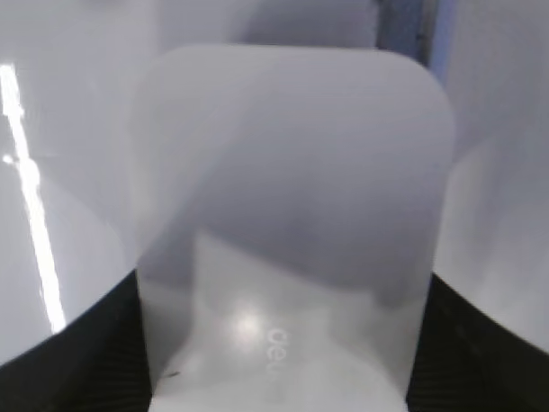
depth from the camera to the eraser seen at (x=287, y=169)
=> 8.7 centimetres
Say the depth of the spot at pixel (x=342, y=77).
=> 8.0 centimetres
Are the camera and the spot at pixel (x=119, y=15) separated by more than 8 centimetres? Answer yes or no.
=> Yes
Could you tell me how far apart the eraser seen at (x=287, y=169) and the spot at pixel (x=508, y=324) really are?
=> 11.3 centimetres
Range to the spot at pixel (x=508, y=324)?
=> 15.3 centimetres
